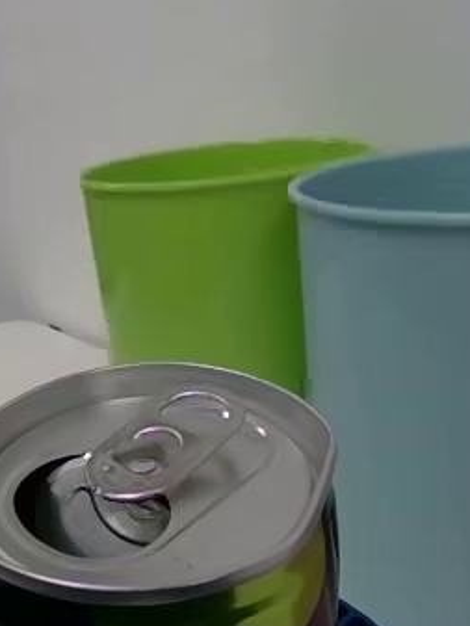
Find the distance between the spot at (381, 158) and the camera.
Roughly 36.5 centimetres.
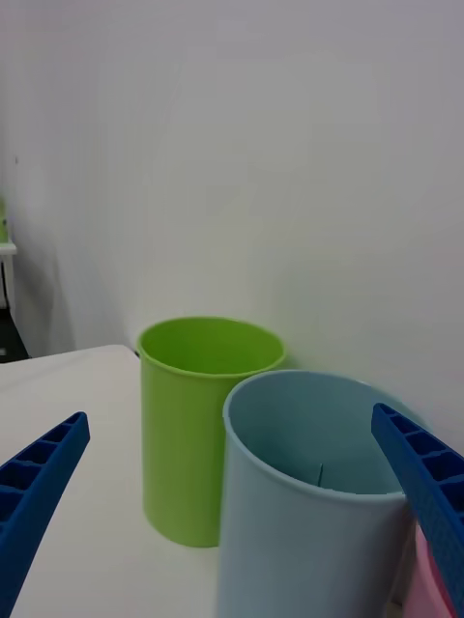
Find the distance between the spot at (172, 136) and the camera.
Roughly 61.1 centimetres.
